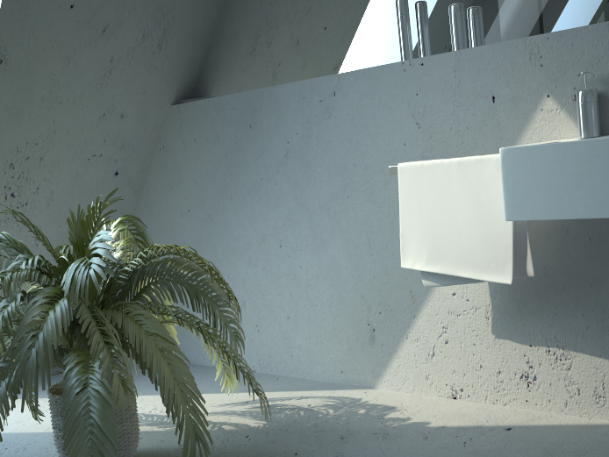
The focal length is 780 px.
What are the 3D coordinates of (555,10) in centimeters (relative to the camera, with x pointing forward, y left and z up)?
(252, -81, 70)

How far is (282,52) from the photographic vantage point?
10.7ft

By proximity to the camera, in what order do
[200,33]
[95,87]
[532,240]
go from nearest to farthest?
[532,240]
[95,87]
[200,33]

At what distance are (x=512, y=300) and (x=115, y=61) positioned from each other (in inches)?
72.0

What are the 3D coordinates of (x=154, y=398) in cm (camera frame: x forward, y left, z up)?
(322, 62, -71)

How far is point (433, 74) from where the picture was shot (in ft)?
8.85

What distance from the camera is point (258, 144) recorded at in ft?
10.7

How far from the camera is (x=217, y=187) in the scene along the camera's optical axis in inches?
136

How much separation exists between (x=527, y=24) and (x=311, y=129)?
907 mm

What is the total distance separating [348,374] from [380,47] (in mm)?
1284

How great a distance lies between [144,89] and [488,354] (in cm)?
183

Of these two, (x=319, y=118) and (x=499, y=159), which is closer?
(x=499, y=159)

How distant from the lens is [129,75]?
3.28 metres

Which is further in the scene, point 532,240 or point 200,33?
point 200,33

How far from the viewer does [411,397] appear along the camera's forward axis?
289 cm

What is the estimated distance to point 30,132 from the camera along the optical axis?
3.09 metres

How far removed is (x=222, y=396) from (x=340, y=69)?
1.40 m

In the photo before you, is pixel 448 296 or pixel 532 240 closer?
pixel 532 240

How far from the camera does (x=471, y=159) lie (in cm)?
243

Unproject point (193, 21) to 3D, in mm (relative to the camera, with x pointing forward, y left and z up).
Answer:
(3357, 481, 898)

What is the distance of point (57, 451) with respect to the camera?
8.07 feet

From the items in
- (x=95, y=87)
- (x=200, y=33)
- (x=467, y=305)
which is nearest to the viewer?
(x=467, y=305)

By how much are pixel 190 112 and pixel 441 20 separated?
49.1 inches
